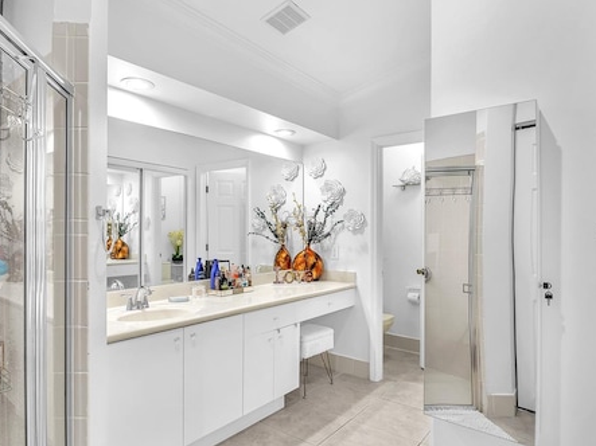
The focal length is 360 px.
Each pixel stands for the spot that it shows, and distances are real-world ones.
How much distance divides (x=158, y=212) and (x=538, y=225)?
7.02 ft

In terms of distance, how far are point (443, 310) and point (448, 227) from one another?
1.18 ft

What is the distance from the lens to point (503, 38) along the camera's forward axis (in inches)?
61.9

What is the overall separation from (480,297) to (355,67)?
2.28 meters

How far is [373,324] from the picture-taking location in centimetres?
340

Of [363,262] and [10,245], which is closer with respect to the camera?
[10,245]

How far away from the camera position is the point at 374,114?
3447mm

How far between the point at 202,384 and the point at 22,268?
4.19 ft

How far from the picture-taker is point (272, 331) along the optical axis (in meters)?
2.46

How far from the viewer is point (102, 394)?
1.28 m

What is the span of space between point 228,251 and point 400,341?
2.53m

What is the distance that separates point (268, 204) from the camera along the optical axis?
3.47 meters

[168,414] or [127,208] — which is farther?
[127,208]

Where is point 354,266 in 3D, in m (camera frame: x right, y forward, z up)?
(0.51, 3.52, -0.42)

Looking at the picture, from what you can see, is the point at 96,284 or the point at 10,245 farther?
the point at 96,284

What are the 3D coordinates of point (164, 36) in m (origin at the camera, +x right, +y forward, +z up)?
(-0.76, 2.00, 1.05)

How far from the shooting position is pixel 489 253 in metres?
1.54

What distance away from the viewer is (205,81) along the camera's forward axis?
2264mm

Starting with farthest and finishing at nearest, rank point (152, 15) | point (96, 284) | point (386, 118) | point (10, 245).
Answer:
point (386, 118) → point (152, 15) → point (96, 284) → point (10, 245)

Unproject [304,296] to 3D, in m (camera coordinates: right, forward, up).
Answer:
(0.03, 2.77, -0.57)

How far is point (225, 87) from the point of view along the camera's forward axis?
2.42 metres

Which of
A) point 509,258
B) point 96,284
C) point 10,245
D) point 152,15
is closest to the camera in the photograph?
point 10,245

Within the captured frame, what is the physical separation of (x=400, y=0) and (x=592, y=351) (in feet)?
6.85
